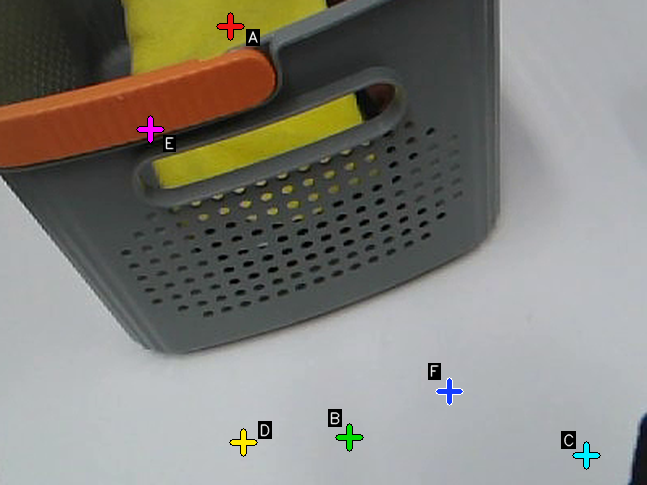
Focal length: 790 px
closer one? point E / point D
Point E

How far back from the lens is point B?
Roughly 38.9 centimeters

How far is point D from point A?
Roughly 27.3 centimeters

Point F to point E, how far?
Roughly 19.5 centimeters

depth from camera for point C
Roughly 35.5 centimeters

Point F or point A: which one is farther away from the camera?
Point A

